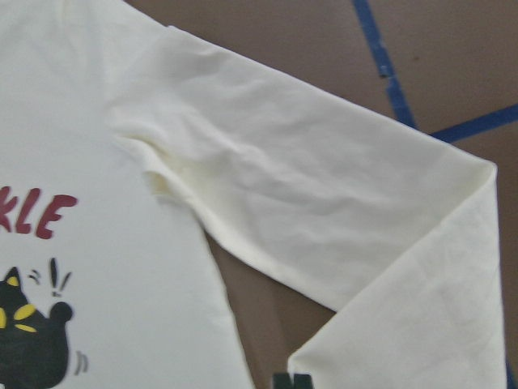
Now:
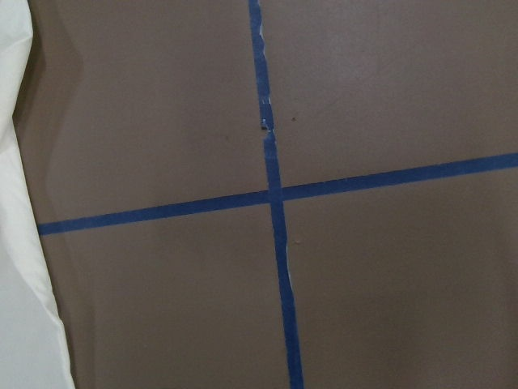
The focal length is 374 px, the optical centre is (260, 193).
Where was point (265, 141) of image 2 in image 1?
[388, 90]
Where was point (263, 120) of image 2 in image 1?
[382, 67]
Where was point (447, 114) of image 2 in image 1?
out of view
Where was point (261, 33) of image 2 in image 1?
out of view
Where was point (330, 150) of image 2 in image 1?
[470, 82]
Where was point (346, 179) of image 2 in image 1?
[496, 111]
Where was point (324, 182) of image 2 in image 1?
[470, 120]
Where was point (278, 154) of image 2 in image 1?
[408, 101]
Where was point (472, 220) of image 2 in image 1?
out of view
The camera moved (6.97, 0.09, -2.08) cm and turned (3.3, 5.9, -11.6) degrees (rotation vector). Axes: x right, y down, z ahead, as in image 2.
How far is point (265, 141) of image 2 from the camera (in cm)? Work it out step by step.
In image 1: (388, 90)
Lens distortion: small
Corrected for the turn = (388, 90) rotated by (-3.3, -5.9, 11.6) degrees = (360, 138)
Disparity in x = 360 − 265 = 95 px
Pixels from centre = 360 − 260 = 100 px
Depth = (focal length × move right − pixels from centre × move ahead) / disparity = (374 × 6.97 − 100 × (-2.08)) / 95 = (2606.78 − (-208)) / 95 = 2814.78 / 95 = 29.6 cm
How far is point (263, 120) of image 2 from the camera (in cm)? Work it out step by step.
In image 1: (382, 67)
Lens distortion: small
Corrected for the turn = (382, 67) rotated by (-3.3, -5.9, 11.6) degrees = (359, 116)
Disparity in x = 359 − 263 = 96 px
Pixels from centre = 359 − 260 = 99 px
Depth = (focal length × move right − pixels from centre × move ahead) / disparity = (374 × 6.97 − 99 × (-2.08)) / 96 = (2606.78 − (-205.92)) / 96 = 2812.7 / 96 = 29.3 cm
